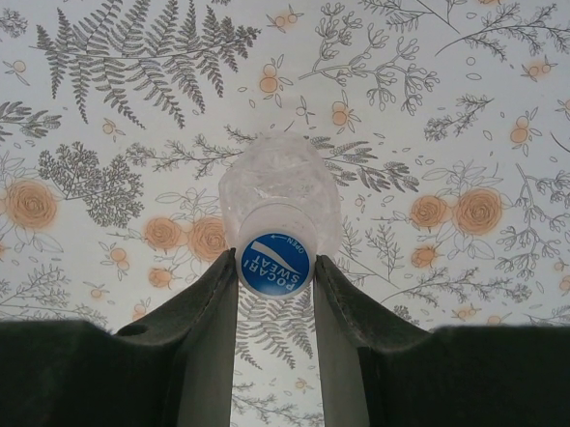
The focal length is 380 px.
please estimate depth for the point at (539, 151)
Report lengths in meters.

Looks like 0.295 meters.

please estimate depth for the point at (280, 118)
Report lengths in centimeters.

I'd say 28.5 centimeters.

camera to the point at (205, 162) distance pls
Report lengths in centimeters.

Somewhere near 29.3 centimeters.

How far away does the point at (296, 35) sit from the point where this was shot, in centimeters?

About 26.9 centimeters.

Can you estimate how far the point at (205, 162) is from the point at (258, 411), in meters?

~0.238 meters

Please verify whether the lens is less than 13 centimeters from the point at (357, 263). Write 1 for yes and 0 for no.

0

